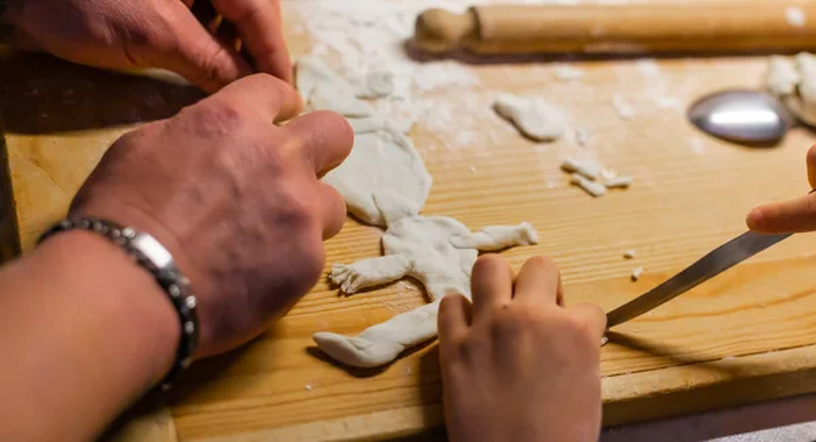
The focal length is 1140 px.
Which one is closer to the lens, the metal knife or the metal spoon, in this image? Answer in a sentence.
That's the metal knife.
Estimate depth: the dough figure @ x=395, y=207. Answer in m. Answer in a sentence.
I'd estimate 0.555 m.
